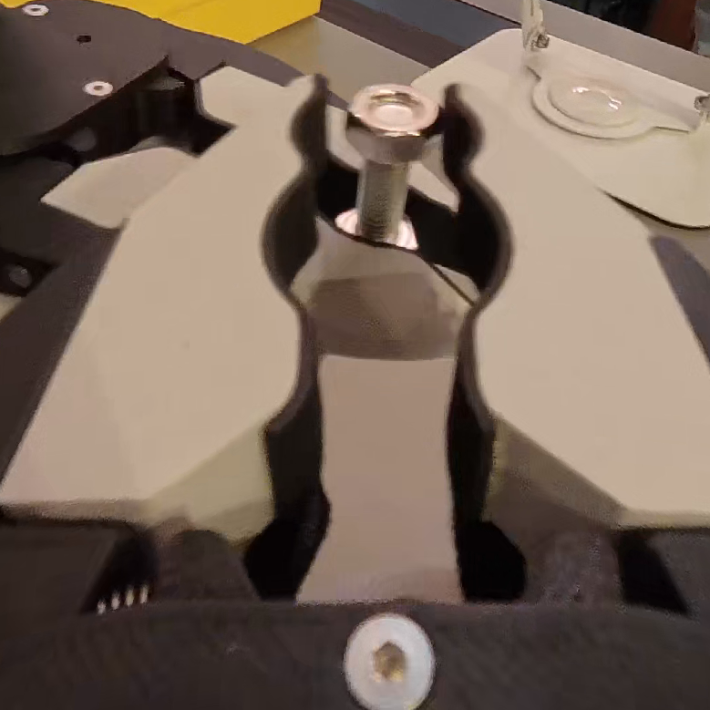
Query: I want to know how far pixel (576, 210) is from the camera. Answer in m.
Result: Around 0.096 meters.
Query: What's the distance from my viewpoint to pixel (590, 221) in m?
Result: I'd say 0.094 meters.
Query: How far away does pixel (273, 571) sit from the point where this was shot in m?
Result: Pixel (273, 571) sits about 0.282 meters away.
Query: how far pixel (196, 133) from pixel (576, 210)
Answer in m.
Result: roughly 0.111 meters
Query: nearer the camera? pixel (586, 39) or pixel (196, 133)
Result: Pixel (196, 133) is closer to the camera.
